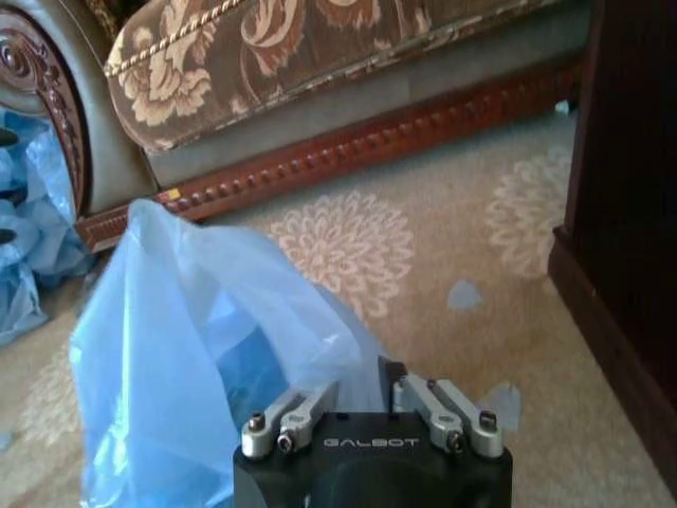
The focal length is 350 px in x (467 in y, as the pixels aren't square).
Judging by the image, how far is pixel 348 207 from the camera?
922mm

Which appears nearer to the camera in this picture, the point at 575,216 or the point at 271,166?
the point at 575,216

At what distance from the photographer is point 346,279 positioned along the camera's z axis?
0.753 m

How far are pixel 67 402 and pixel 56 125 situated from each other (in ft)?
1.584

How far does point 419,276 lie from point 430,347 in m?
0.140

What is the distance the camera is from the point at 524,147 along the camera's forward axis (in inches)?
34.12

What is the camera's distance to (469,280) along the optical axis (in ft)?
2.153

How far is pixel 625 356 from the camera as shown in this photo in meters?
0.431

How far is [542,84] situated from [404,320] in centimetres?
54.0

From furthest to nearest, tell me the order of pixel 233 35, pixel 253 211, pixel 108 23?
pixel 253 211
pixel 108 23
pixel 233 35

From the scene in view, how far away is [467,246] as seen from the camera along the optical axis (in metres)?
0.713

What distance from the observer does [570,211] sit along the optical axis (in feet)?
1.773

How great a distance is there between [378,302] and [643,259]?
41.5 cm

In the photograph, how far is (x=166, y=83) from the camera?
70.7cm

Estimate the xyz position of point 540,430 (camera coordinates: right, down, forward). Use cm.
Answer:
(26.8, 17.2, 46.2)

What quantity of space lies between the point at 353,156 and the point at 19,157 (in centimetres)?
111.2

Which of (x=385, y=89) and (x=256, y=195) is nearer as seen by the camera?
(x=385, y=89)

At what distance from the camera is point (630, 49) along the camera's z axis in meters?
0.417

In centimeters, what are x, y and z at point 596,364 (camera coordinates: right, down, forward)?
(36.6, 11.2, 49.2)

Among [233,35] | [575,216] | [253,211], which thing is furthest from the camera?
[253,211]

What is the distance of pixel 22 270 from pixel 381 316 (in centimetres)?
102.8

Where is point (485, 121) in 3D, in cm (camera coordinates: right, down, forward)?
(34.2, -25.1, 82.1)

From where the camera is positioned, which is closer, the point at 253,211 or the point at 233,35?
the point at 233,35
